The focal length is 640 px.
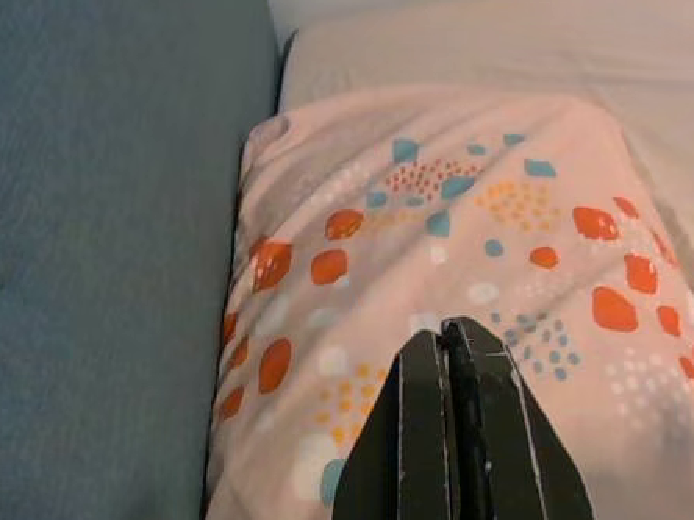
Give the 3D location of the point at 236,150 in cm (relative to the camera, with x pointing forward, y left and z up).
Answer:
(53.1, 8.9, 8.9)

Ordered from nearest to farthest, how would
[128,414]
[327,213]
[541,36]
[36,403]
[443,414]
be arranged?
[443,414], [36,403], [128,414], [327,213], [541,36]

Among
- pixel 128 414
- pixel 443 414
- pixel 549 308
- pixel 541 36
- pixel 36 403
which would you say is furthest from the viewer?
pixel 541 36

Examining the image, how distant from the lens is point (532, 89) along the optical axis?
749mm

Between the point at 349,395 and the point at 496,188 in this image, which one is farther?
the point at 496,188

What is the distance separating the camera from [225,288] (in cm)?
45.0

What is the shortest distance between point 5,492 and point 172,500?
126 mm

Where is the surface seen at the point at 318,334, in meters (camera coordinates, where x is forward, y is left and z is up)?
(0.366, 0.016, -0.043)

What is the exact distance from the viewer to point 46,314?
234 millimetres

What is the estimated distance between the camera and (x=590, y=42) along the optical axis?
0.789m

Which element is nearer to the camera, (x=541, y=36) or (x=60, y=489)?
(x=60, y=489)

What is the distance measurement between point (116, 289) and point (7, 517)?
0.109 metres

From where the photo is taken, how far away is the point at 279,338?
0.380 m

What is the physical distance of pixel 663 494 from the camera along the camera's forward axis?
29.7cm

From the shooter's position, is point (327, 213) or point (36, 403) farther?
point (327, 213)

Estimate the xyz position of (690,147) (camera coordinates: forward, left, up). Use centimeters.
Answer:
(61.4, -34.4, 11.4)

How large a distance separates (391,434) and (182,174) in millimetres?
334

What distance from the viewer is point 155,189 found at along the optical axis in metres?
0.343

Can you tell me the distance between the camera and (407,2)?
0.867m

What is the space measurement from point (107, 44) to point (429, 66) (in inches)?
22.27

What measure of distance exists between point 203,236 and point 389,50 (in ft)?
1.662

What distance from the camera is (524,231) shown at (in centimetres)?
40.6

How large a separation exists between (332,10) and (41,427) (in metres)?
0.757
